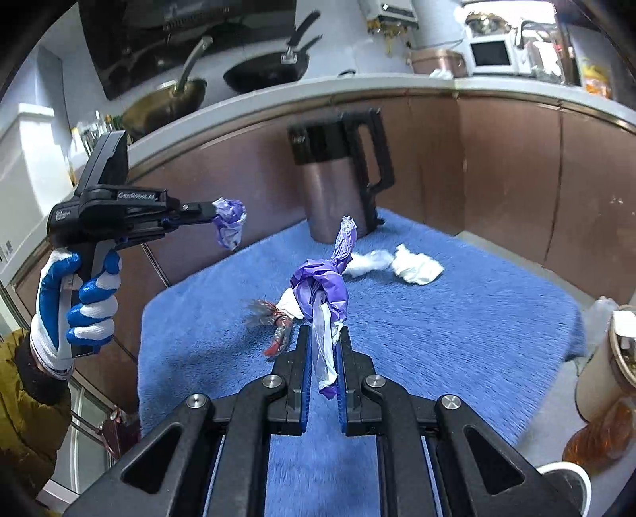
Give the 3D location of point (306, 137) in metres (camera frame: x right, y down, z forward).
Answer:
(-0.028, -0.228, 0.377)

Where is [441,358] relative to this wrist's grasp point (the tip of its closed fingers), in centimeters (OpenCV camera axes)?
(12.4, 5.7, 9.7)

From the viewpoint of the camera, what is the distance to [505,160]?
661 millimetres

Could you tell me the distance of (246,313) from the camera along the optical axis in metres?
0.368

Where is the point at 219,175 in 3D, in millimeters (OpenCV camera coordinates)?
(-233, -214, 489)

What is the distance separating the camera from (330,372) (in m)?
0.099

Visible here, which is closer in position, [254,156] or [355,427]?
[355,427]

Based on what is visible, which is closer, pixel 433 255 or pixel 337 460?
pixel 337 460

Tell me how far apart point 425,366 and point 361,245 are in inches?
10.62

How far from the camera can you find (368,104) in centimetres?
57.1

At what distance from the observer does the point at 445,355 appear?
228mm

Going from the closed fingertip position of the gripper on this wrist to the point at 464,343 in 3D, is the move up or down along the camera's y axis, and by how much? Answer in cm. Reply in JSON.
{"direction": "down", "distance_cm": 4.4}

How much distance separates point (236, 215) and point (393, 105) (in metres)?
0.655

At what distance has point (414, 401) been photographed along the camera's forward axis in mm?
69

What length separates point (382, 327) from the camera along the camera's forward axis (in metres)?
0.284

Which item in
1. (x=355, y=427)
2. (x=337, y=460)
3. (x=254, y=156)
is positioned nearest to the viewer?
(x=355, y=427)

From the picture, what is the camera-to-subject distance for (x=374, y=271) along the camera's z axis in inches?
14.84

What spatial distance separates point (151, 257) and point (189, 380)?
0.356 meters

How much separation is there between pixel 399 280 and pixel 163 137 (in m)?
0.538

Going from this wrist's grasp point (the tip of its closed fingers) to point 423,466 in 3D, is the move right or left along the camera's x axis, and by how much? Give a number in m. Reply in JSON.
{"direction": "right", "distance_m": 0.023}

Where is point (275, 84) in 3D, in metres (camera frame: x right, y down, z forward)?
(-0.160, -0.626, 0.638)

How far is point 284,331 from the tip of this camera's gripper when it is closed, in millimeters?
176

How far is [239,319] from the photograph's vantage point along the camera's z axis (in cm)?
36.0

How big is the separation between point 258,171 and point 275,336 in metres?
0.405

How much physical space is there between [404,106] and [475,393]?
78.5 cm

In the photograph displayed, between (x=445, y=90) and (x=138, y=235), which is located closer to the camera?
(x=138, y=235)

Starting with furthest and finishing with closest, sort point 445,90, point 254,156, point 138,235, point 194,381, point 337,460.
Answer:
point 445,90 > point 254,156 > point 194,381 > point 138,235 > point 337,460
